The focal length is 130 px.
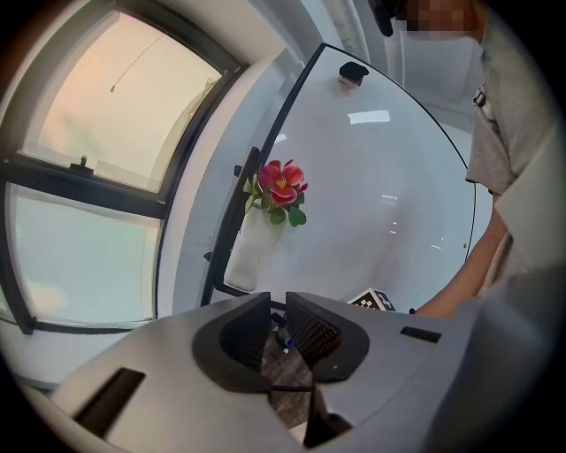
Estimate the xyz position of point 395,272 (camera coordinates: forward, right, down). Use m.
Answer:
(0.321, 0.347, 0.138)

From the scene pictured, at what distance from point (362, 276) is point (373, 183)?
244 millimetres

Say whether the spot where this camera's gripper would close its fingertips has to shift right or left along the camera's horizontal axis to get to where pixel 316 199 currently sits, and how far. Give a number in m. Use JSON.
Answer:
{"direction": "right", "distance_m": 0.069}

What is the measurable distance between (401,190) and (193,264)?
0.695 m

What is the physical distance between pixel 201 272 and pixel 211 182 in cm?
31.9

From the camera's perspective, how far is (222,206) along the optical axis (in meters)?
0.425

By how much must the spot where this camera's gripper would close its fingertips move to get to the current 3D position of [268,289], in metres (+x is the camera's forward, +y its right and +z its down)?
(0.187, -0.038, 0.095)

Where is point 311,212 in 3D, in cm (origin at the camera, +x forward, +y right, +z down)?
(28.8, 6.7, -3.1)

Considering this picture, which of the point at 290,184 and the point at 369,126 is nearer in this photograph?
the point at 290,184

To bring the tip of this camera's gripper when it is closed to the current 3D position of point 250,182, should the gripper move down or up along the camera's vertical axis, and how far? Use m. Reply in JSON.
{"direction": "up", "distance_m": 0.116}

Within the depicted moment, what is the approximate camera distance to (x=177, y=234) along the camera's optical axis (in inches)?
15.47

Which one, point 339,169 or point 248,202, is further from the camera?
point 339,169

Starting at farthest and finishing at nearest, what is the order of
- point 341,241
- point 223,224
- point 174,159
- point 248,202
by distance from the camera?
1. point 174,159
2. point 341,241
3. point 223,224
4. point 248,202

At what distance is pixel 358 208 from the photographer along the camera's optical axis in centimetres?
29.5

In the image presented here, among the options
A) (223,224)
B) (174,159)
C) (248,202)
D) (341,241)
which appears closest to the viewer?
(248,202)

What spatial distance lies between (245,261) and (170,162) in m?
0.617

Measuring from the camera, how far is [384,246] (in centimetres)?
30.9

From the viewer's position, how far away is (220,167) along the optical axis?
0.377 meters

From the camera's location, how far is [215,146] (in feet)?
1.134

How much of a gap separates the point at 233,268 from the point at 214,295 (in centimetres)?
18.1

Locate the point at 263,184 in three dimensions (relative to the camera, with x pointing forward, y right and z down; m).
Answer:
(0.174, -0.024, -0.057)

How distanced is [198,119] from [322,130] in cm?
58.3

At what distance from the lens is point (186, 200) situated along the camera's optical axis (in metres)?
0.393

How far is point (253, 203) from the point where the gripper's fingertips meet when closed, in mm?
126

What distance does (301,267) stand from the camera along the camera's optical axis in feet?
0.975

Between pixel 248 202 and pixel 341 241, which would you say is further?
pixel 341 241

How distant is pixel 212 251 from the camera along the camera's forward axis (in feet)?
0.880
